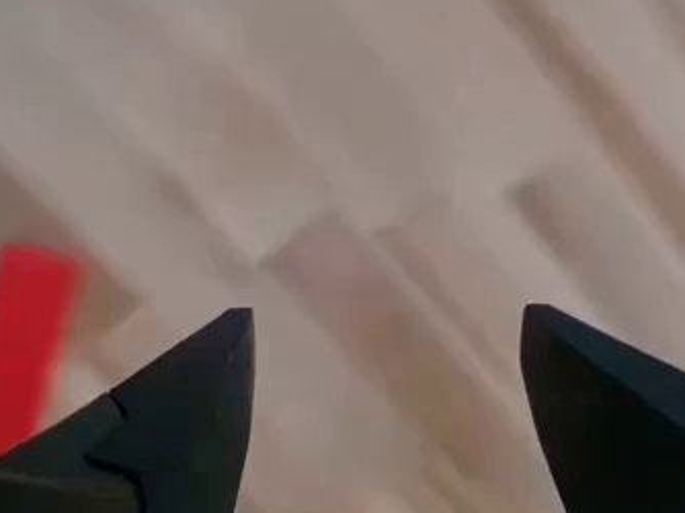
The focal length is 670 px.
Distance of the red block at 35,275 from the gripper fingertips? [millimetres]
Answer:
199
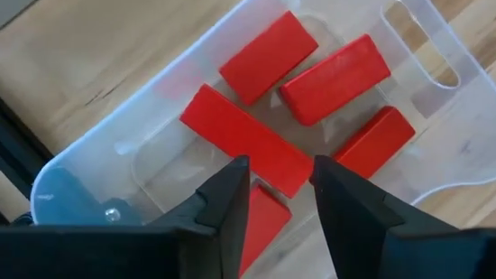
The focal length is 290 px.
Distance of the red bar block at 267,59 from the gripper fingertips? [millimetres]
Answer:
89
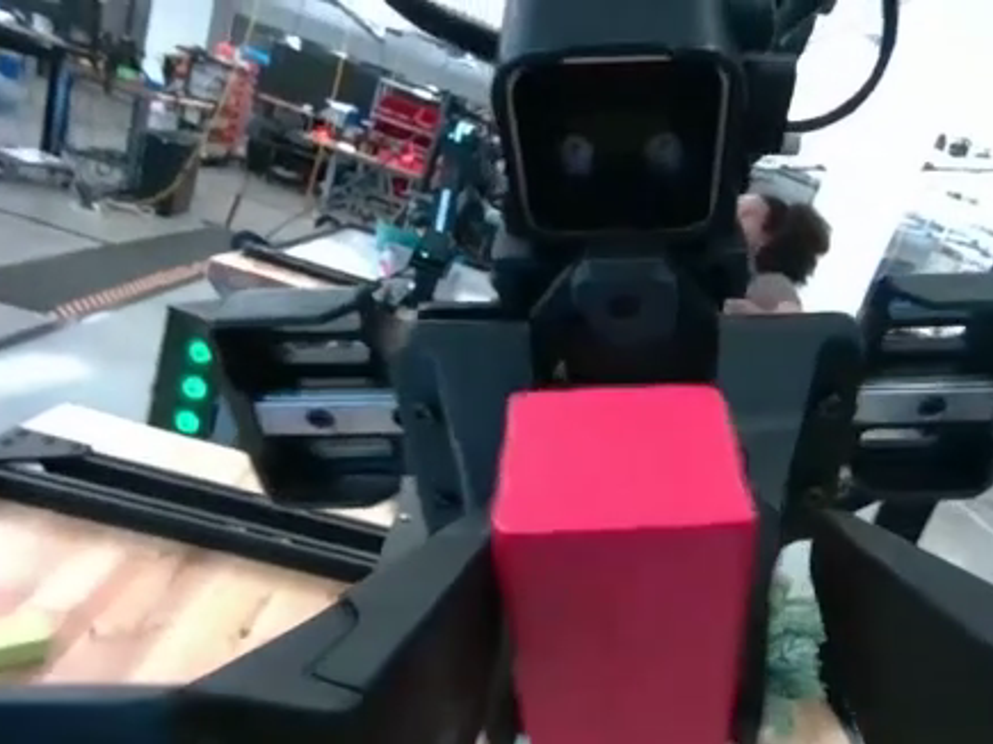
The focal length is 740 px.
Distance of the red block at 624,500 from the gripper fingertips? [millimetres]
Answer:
19
